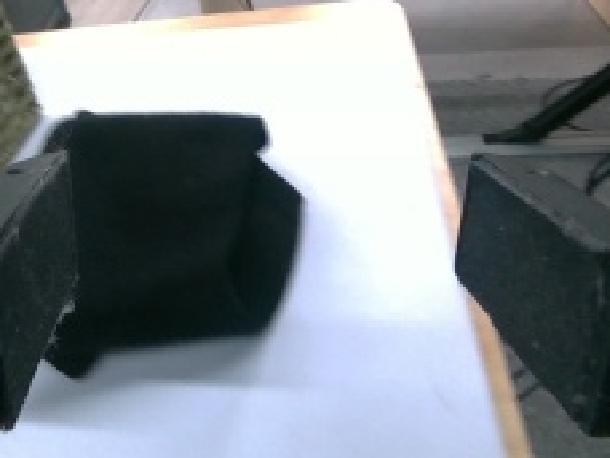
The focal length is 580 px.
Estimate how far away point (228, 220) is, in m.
0.190
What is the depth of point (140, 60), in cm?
40.1
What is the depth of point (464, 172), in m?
1.276
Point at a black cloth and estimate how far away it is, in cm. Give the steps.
Pixel: (175, 215)
Endpoints: (173, 113), (173, 341)
Size in pixels = 341 - 113 = 228 px
True size ≈ 8.3 cm
Distance from the camera = focal length × true size / size in pixels = 580 × 8.3 / 228 = 21.1 cm
